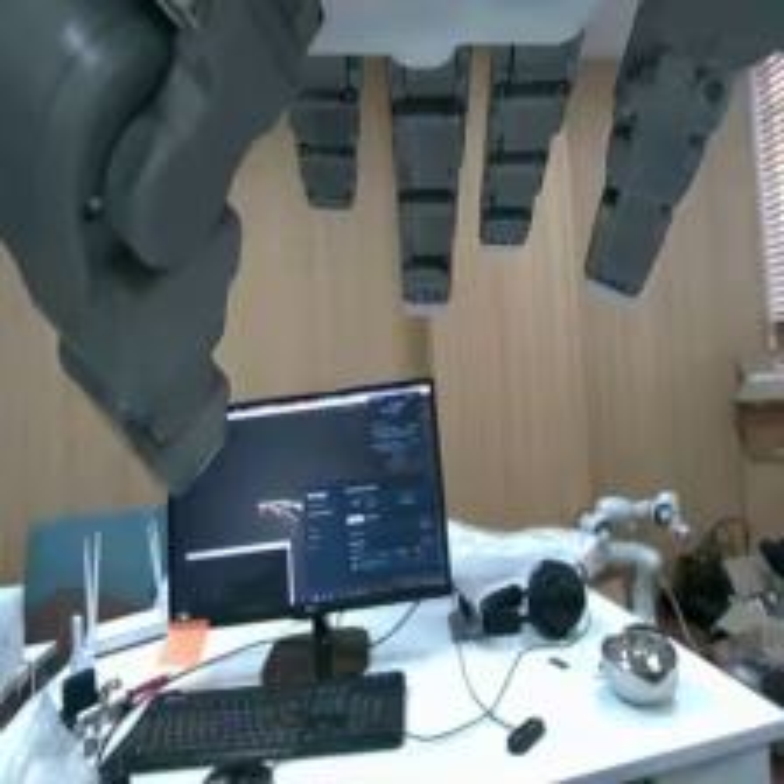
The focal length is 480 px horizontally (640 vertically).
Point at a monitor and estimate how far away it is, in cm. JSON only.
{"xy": [313, 505], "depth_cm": 96.2}
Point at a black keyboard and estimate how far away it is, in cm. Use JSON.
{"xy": [176, 729], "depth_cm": 76.3}
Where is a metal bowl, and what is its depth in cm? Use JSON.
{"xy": [642, 666], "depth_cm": 73.1}
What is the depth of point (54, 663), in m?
1.205
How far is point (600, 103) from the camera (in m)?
3.217
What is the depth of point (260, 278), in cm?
280.1
